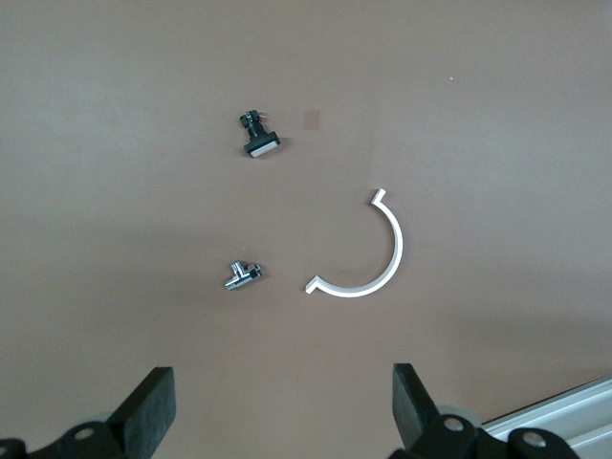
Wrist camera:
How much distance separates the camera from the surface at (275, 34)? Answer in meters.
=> 0.549 meters
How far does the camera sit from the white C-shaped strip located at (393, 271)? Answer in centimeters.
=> 57.1 centimeters
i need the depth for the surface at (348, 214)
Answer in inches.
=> 22.7 inches
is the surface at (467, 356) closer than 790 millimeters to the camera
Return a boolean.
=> true
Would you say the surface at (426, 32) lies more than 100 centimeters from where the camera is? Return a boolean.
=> false
